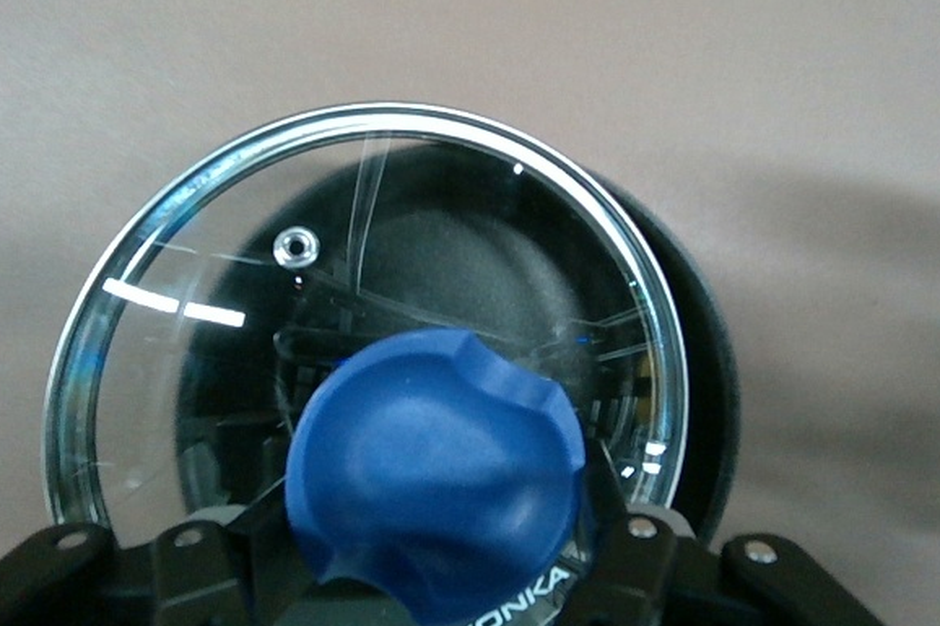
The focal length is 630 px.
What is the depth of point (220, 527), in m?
0.112
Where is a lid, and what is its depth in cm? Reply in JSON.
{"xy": [340, 230], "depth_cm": 24.4}
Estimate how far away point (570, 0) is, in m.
0.276
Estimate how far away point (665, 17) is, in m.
0.280
